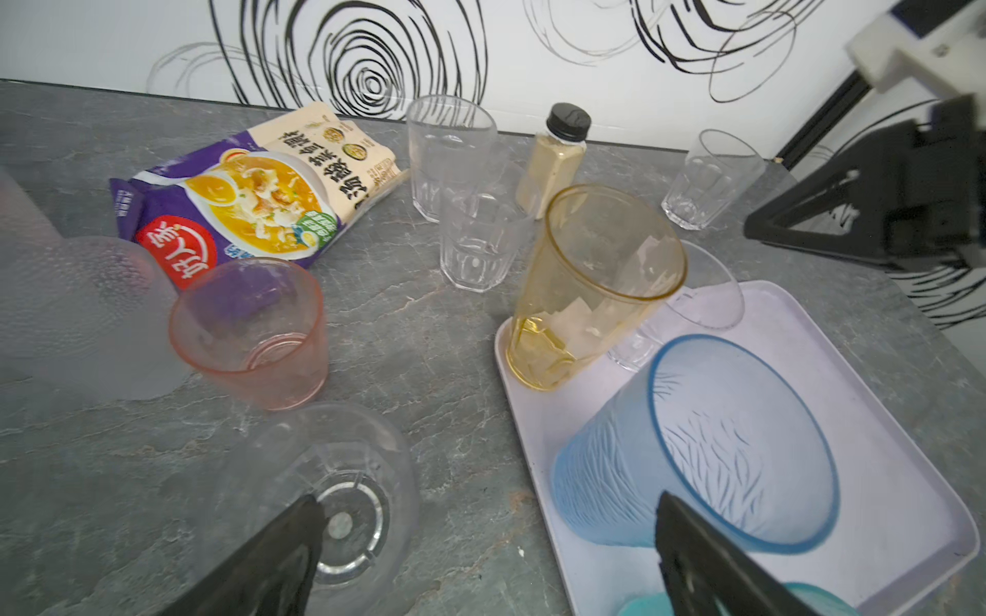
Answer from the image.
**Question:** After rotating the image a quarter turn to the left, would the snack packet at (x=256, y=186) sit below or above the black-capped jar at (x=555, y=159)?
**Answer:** below

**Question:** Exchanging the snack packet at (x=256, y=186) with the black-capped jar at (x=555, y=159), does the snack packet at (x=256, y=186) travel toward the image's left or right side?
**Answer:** right

